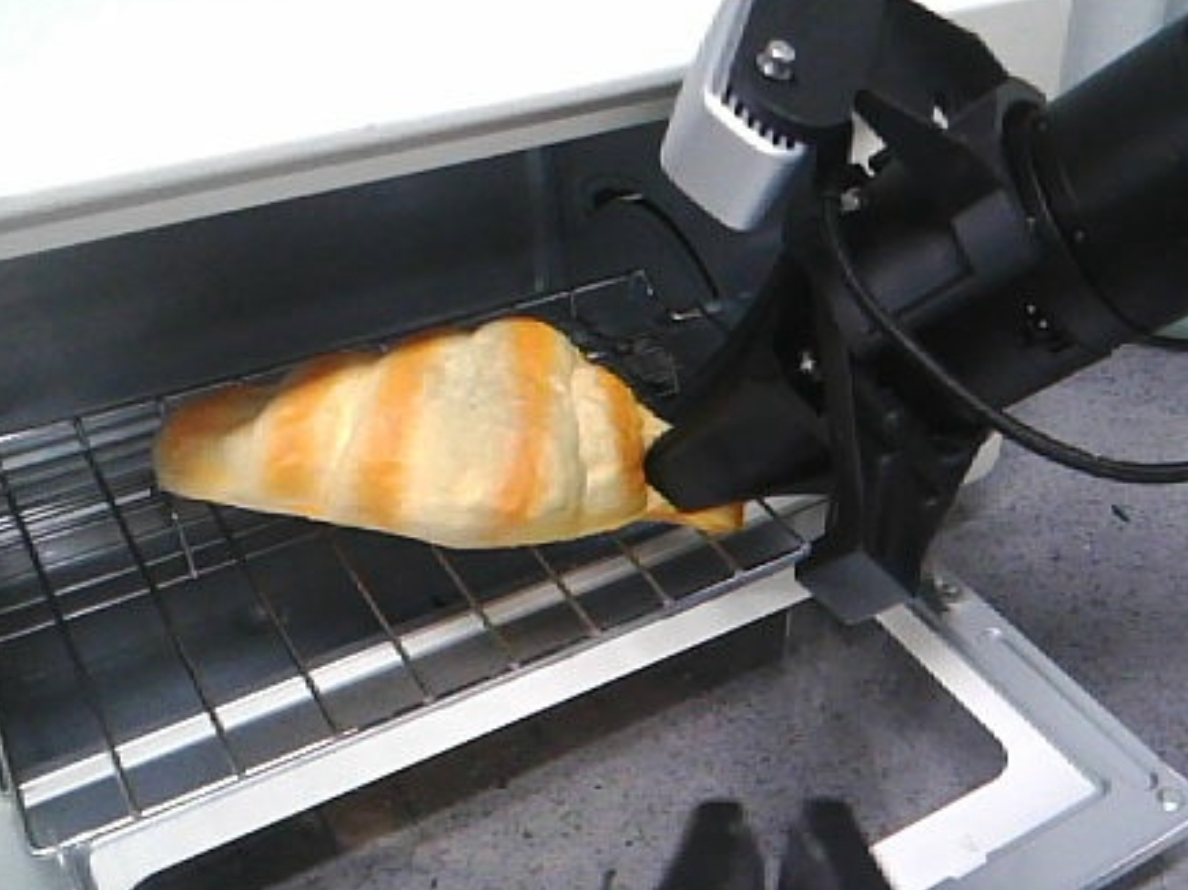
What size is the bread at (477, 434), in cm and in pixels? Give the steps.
True size ≈ 13.2 cm
Edges: (156, 459), (659, 421)
Apparent size = √((659 - 156)² + (459 - 421)²) = 504 px
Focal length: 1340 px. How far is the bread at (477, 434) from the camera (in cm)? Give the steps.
Distance from the camera = focal length · true size / apparent size = 1340 · 13.2 / 504 = 35.1 cm
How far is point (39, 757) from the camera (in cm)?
35.2
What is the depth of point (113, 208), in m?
0.269
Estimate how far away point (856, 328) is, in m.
0.288
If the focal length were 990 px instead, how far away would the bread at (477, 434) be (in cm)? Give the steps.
Distance from the camera = focal length · true size / apparent size = 990 · 13.2 / 504 = 25.9 cm
